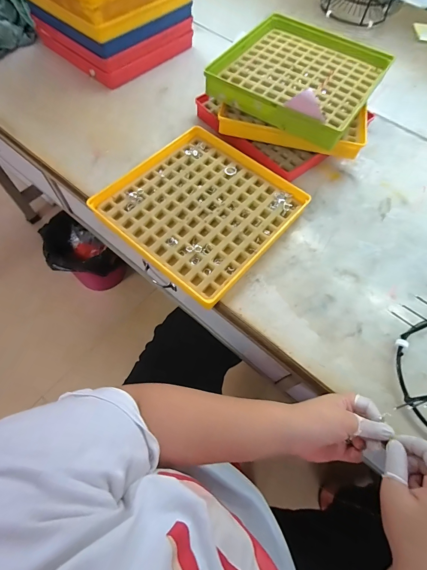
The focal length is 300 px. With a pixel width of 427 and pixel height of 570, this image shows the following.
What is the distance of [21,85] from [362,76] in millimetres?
723

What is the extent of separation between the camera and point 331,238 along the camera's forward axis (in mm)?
516

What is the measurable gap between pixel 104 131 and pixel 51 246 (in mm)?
599

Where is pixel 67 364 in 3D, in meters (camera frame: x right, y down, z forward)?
(-0.590, 0.319, 1.197)

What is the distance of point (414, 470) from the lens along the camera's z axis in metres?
0.31

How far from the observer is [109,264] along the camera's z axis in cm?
111.1

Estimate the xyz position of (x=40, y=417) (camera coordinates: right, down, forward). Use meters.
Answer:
(-0.145, 0.111, 0.249)

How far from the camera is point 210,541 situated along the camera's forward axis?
0.24m

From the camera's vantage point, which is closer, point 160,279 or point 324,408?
point 324,408

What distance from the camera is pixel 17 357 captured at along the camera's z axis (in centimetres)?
115.6

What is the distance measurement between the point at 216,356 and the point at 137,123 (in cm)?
53.8

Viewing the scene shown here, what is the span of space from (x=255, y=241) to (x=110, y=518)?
1.282ft

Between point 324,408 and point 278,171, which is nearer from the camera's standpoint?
point 324,408

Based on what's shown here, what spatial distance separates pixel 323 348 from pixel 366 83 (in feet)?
1.70

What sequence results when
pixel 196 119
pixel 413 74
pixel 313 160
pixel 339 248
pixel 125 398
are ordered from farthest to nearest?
pixel 413 74, pixel 196 119, pixel 313 160, pixel 339 248, pixel 125 398

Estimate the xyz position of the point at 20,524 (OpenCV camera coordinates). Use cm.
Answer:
(-10.4, 12.9, 16.0)

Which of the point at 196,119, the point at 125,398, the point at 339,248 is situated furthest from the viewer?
the point at 196,119

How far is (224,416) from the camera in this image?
0.35 metres

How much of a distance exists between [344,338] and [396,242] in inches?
8.36

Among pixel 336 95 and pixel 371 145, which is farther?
pixel 371 145

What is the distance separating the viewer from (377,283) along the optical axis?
47.7cm

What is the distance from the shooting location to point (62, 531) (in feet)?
0.56

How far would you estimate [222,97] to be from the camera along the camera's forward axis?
54.9 cm
